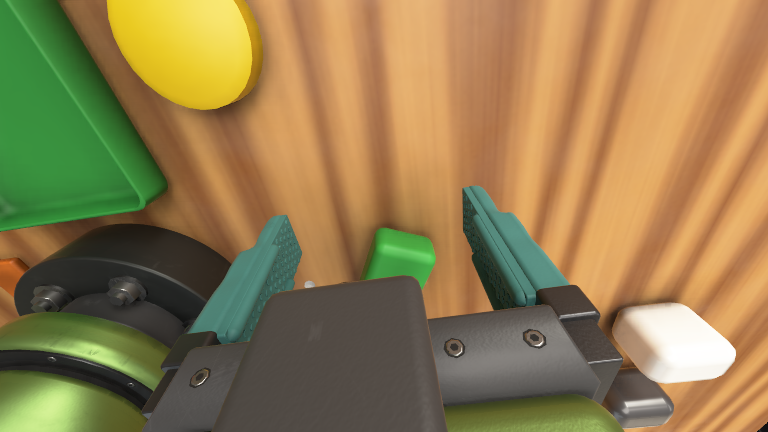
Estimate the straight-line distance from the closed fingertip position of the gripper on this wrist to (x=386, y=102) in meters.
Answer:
0.087

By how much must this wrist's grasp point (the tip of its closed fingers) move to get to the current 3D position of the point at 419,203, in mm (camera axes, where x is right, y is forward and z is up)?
(33, 74, 14)

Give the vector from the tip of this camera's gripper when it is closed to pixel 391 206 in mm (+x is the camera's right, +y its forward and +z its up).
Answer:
(10, 75, 11)

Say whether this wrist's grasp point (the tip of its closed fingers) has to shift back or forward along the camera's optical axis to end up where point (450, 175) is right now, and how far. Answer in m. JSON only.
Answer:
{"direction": "forward", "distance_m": 0.061}

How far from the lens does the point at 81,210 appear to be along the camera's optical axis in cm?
20.8

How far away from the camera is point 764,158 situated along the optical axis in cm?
21.6

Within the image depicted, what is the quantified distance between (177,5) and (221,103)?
0.048 m

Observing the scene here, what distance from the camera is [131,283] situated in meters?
0.208

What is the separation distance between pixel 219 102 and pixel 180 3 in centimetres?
4.8

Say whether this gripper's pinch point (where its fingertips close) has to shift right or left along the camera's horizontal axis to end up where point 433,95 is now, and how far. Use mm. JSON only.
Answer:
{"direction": "right", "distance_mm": 37}

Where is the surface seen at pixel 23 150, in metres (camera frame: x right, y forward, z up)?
(-0.257, 0.201, 0.047)

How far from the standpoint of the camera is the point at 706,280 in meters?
0.283

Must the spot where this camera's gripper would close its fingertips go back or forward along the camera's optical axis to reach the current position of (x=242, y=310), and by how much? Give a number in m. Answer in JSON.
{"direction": "back", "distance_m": 0.059}

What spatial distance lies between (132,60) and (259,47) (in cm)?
6.8

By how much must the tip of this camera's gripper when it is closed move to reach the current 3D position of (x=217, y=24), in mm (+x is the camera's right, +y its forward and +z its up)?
(-84, -10, 104)

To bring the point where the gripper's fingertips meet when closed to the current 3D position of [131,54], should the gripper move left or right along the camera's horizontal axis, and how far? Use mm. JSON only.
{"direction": "left", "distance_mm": 135}

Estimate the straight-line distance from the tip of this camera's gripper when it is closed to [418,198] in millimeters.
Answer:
80

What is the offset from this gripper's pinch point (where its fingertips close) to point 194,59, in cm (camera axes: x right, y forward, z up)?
(-10.1, -0.2, 9.0)

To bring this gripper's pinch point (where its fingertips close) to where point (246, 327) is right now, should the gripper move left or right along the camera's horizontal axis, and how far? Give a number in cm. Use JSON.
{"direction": "left", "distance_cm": 4.6}

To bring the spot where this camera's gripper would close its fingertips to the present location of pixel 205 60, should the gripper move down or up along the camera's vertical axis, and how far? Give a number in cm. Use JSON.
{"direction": "up", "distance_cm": 9.0}
